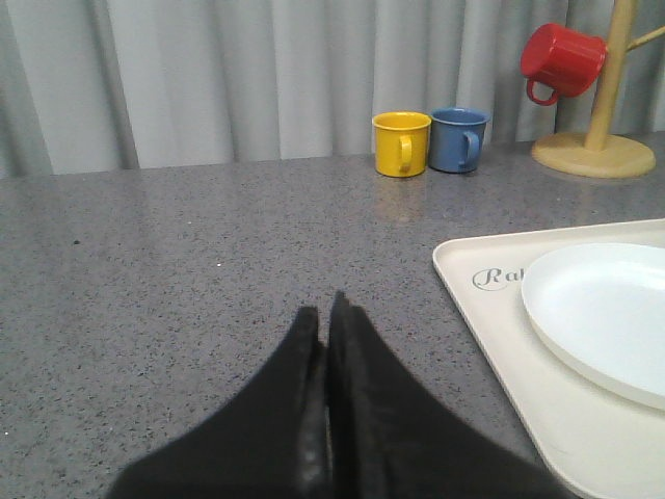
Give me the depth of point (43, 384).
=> Roughly 0.355 metres from the viewpoint.
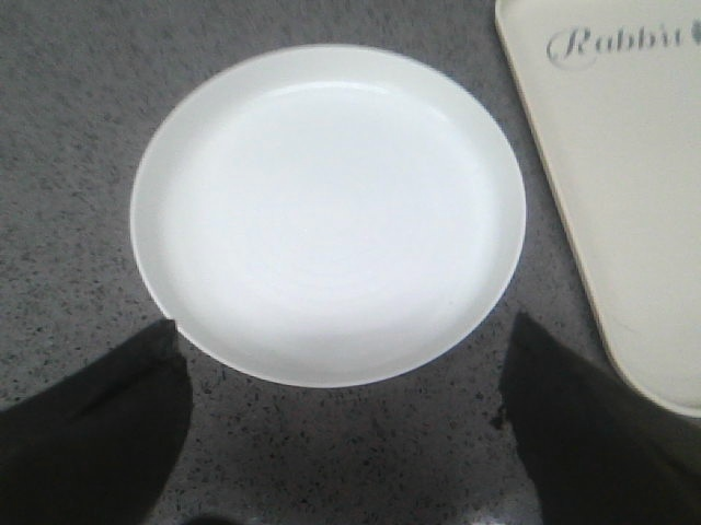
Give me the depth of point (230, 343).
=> Roughly 0.229 metres from the viewpoint.
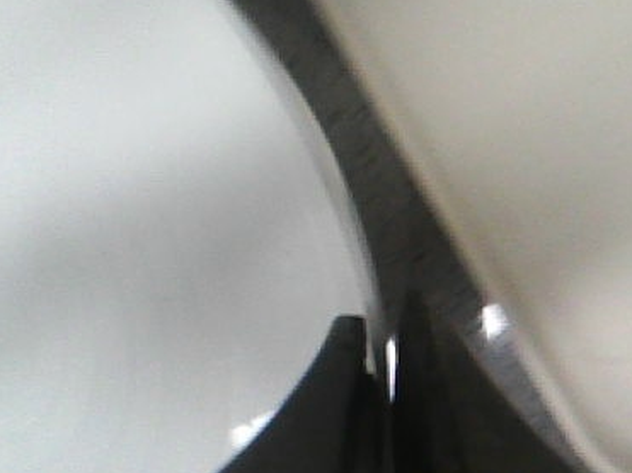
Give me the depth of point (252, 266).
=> Roughly 0.161 metres from the viewpoint.
